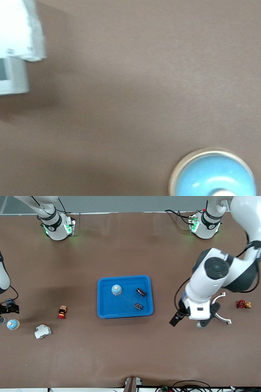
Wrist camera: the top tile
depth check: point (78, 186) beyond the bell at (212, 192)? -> Yes.
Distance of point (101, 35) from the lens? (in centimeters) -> About 27.0 centimeters.
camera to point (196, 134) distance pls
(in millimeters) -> About 271 millimeters.
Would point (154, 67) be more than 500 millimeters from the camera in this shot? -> No.
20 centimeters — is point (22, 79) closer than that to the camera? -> No.
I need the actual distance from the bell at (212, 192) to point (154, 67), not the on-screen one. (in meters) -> About 0.099 meters.
